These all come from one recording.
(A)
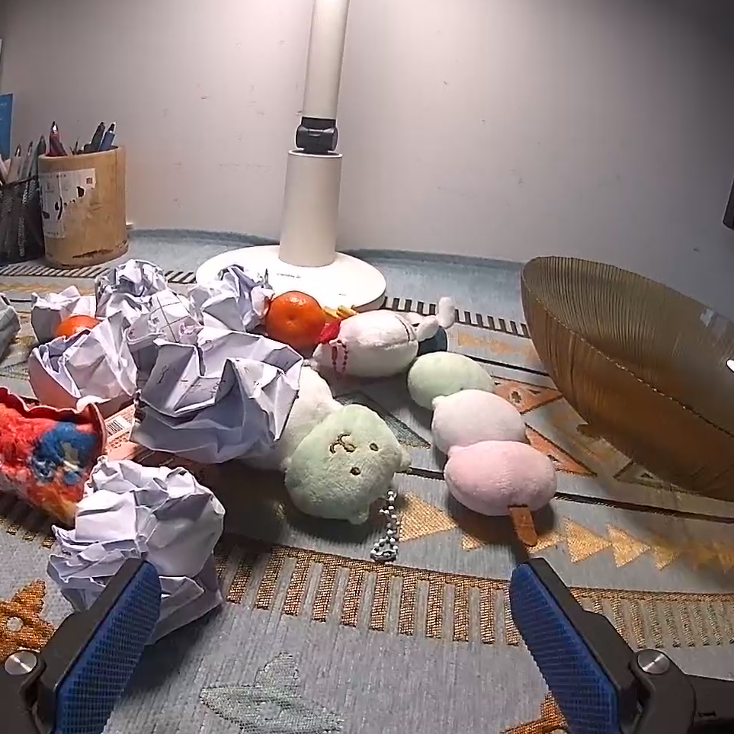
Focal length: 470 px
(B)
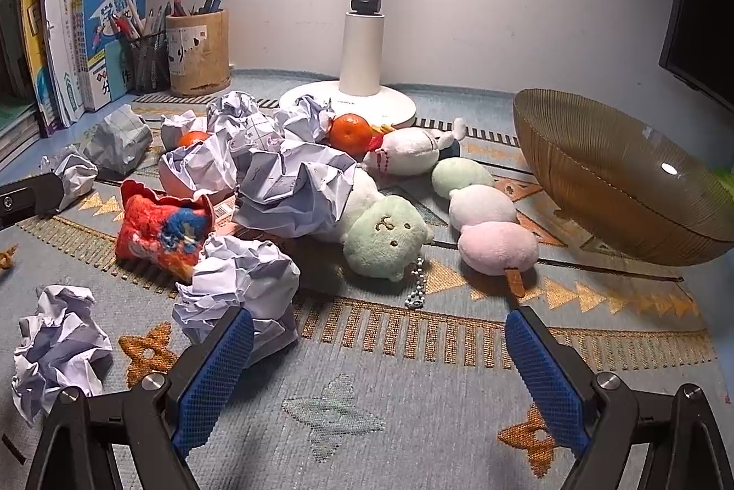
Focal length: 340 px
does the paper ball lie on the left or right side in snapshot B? left
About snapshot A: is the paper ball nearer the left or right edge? left
